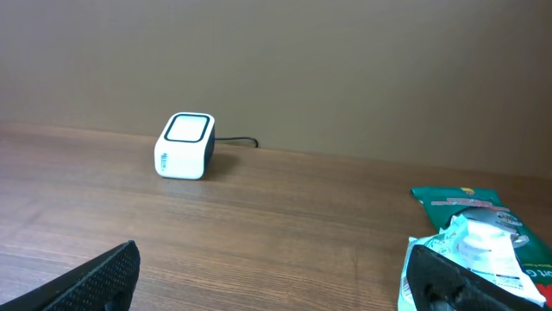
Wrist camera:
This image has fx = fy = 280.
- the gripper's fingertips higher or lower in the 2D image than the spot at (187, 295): higher
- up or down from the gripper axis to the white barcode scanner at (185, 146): down
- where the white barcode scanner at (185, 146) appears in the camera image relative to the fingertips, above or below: above
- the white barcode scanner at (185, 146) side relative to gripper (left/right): left
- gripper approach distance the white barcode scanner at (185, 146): 380 millimetres
